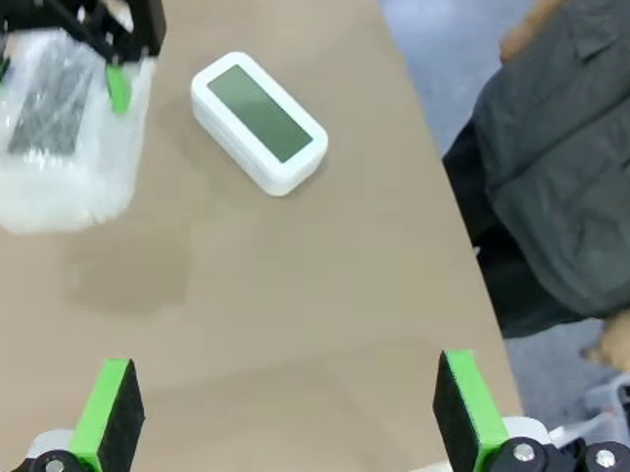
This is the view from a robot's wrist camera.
Operator: Report the depth value at the spot at pixel (627, 193). Measure in centimetres. Number only.
Robot: 50.3
Operator: Which is at less depth: the spot at pixel (221, 233) or the spot at pixel (554, 413)?
Robot: spot at pixel (221, 233)
Operator: By what amount is the spot at pixel (318, 80) deeper than the spot at pixel (406, 451) in centimetres? Number only.
Robot: 10.2
Operator: How far is the spot at pixel (399, 390) from where the picture was taken in centimetres? Number only.
Robot: 49.3
Operator: In three-dimensional space, how far apart are the spot at pixel (318, 80) and the spot at pixel (367, 170) in centimetres? Number only.
Robot: 11.3
Operator: Compute the depth of the spot at pixel (367, 170) in camera coordinates. Measure in centimetres. Number only.
Robot: 55.5
Operator: What's the as-the-crow-flies distance from the spot at pixel (406, 451) to the spot at pixel (627, 193) in centimetres? Number only.
Robot: 33.0
